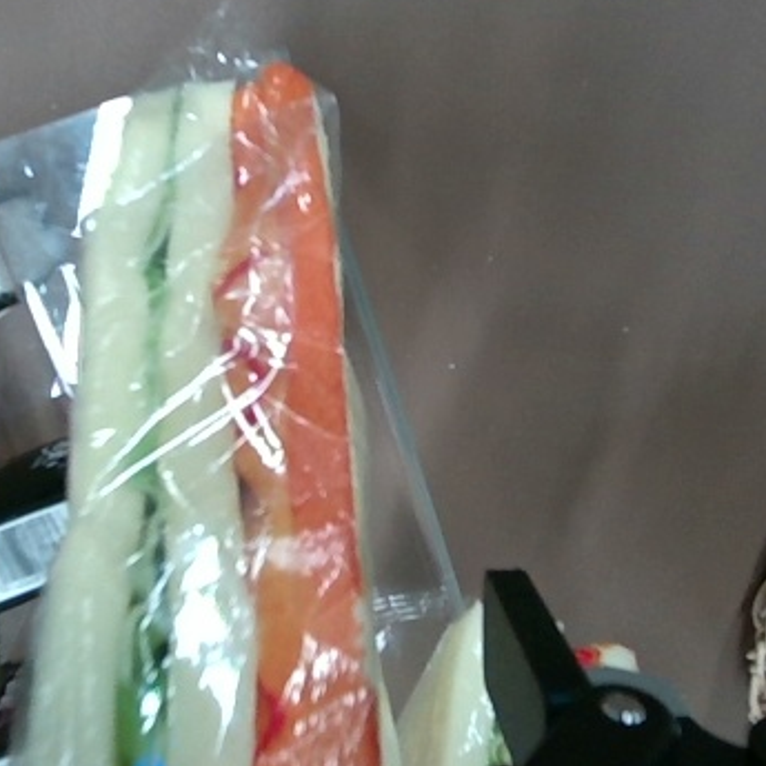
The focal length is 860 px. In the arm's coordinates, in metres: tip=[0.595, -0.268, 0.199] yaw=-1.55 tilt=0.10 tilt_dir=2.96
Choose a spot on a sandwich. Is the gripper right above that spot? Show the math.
Sandwich: pixel (214, 465)
Spot straight below the gripper: (246, 581)
Error right in the image ≈ -0.003 m
Error up in the image ≈ 0.027 m
Image right, in the arm's axes = (cos(yaw), sin(yaw)) = (cos(-1.55), sin(-1.55)) = (0.021, -1.000)
Image up, in the arm's axes = (-sin(yaw), cos(yaw)) = (1.000, 0.021)
Move = error right × image right + error up × image up = -0.003 × (0.021, -1.000) + 0.027 × (1.000, 0.021) = (0.027, 0.004) m
Goal = tip + move = (0.595, -0.268) + (0.027, 0.004) = (0.622, -0.264) m
Distance to move = √(0.027² + 0.004²) = 0.027 m
Lined up (within 0.02 m)? 0.027 ≥ 0.02, so no
